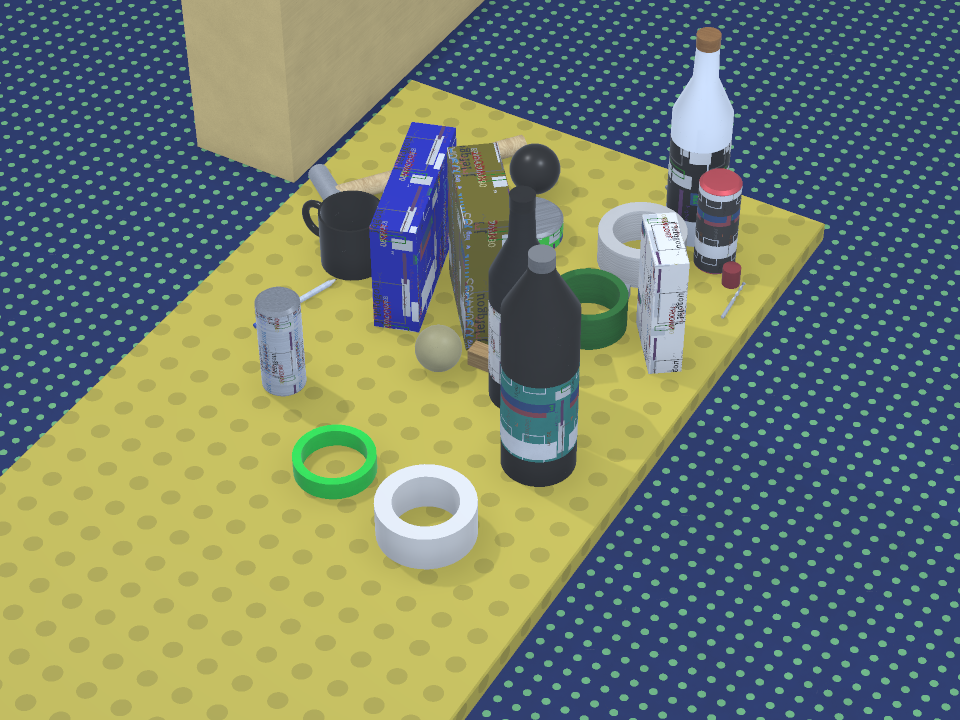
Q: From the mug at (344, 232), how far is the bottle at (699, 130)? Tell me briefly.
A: Around 0.45 m, point to point.
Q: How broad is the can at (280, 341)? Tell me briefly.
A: Close to 0.05 m.
